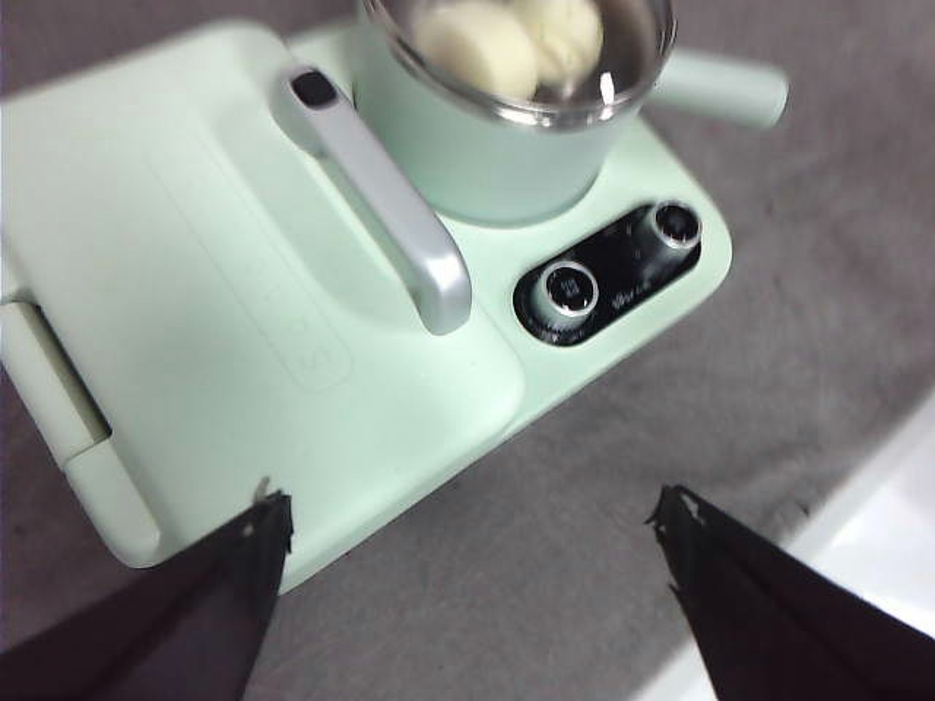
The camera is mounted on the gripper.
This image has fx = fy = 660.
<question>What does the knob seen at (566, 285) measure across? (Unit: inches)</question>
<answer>It measures about 1.3 in.</answer>
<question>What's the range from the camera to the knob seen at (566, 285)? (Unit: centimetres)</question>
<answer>The camera is 34.8 cm from the knob seen at (566, 285).</answer>
